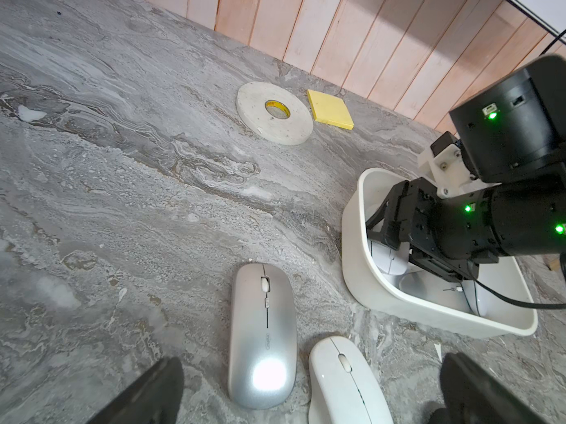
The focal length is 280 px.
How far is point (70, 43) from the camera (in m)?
0.335
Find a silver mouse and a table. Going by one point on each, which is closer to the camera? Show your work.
Silver mouse: pixel (262, 331), depth ≈ 21.8 cm
Table: pixel (96, 170), depth ≈ 26.2 cm
Depths: 21.8 < 26.2
Closer to the camera: silver mouse
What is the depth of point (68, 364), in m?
0.181
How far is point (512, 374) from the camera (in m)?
0.335
